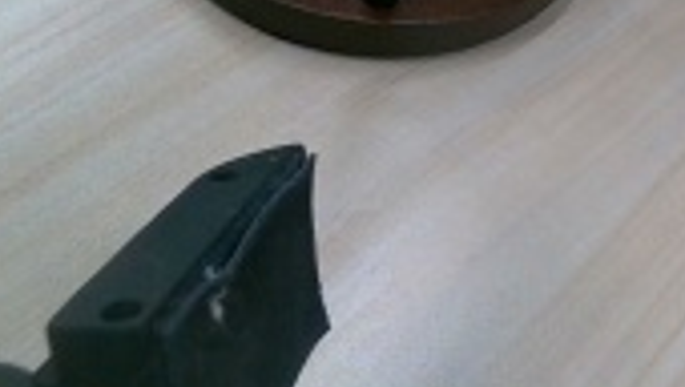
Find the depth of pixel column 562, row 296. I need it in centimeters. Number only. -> 16.6
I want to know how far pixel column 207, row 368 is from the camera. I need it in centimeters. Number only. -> 7.6
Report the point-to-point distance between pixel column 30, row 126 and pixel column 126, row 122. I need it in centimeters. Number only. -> 1.7
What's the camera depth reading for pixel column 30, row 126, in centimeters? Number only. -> 18.1
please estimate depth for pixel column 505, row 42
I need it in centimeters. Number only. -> 20.2
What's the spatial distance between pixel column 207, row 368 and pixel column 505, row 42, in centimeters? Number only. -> 14.4
